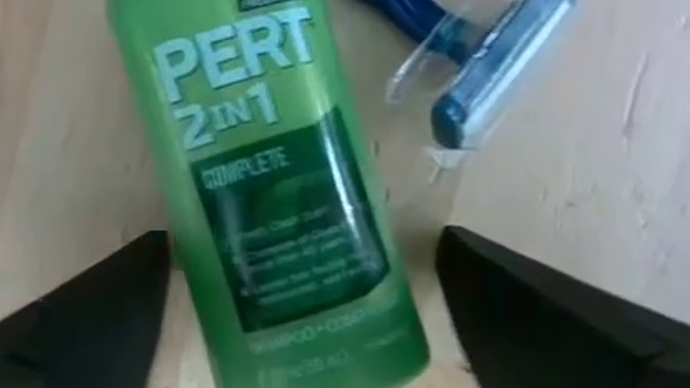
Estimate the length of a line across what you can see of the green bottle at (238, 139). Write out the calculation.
Real size ≈ 3.1 cm
Edges: (158, 164), (351, 106)
Size in pixels = √((351 − 158)² + (164 − 106)²) = 202 px
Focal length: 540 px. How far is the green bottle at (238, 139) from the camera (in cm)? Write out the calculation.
Depth = focal length × real size / size in pixels = 540 × 3.1 / 202 = 8.3 cm
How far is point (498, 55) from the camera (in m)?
0.088
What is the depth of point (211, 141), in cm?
7.9
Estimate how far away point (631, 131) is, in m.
0.103
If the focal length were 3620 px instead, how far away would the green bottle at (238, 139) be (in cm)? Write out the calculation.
Depth = focal length × real size / size in pixels = 3620 × 3.1 / 202 = 55.6 cm
